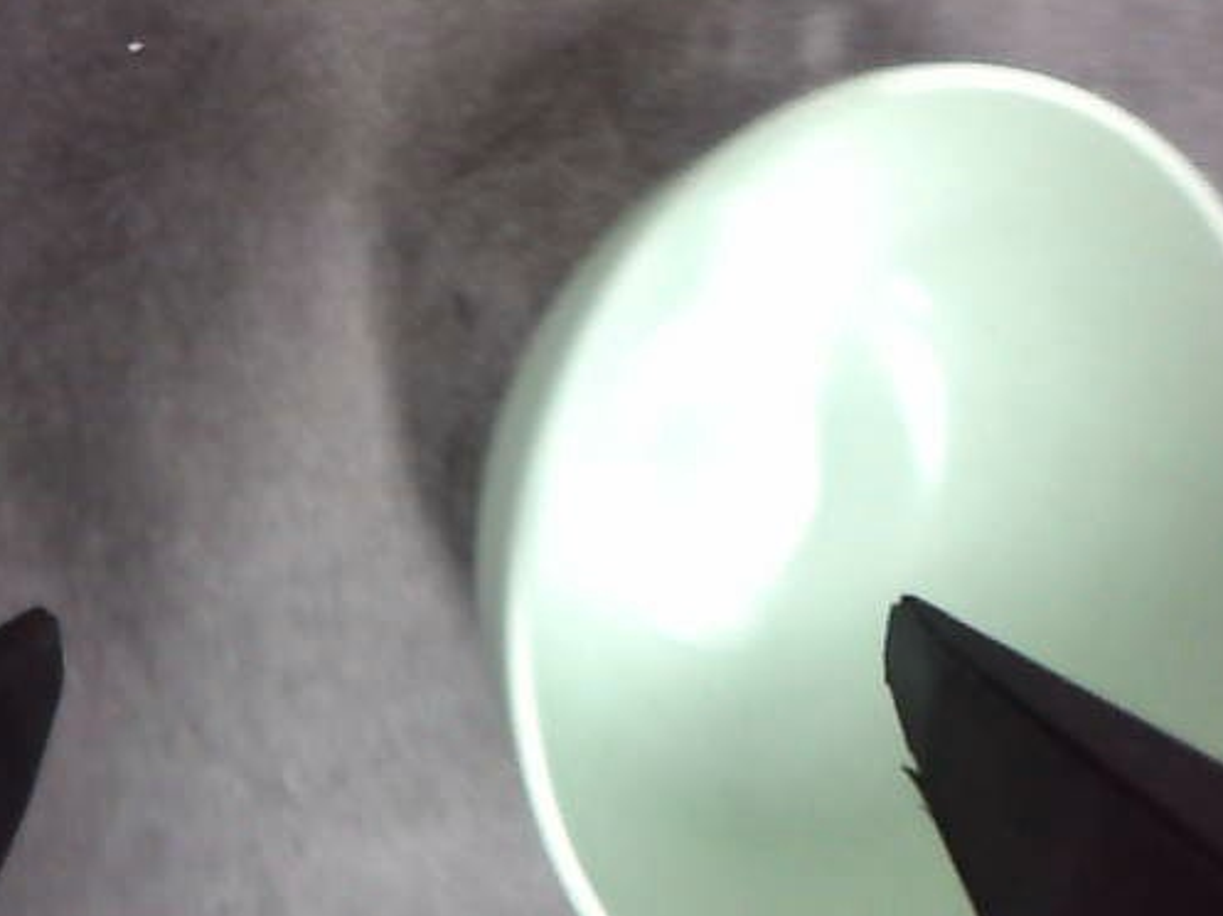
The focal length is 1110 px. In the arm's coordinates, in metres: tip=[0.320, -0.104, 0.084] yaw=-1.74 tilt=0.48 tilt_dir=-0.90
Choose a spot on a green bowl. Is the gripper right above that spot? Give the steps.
Green bowl: at (916, 345)
Where the gripper would land: (360, 548)
Error right in the picture ≈ 0.106 m
Error up in the picture ≈ 0.032 m
Picture right, in the arm's axes = (cos(yaw), sin(yaw)) = (cos(-1.74), sin(-1.74)) = (-0.168, -0.986)
Picture up, in the arm's axes = (-sin(yaw), cos(yaw)) = (0.986, -0.168)
Move = error right × picture right + error up × picture up = 0.106 × (-0.168, -0.986) + 0.032 × (0.986, -0.168) = (0.014, -0.110) m
New position = tip + move = (0.320, -0.104) + (0.014, -0.110) = (0.334, -0.214) m
Distance to move = √(0.014² + (-0.110)²) = 0.111 m
Lined up (within 0.02 m)? 0.111 ≥ 0.02, so no
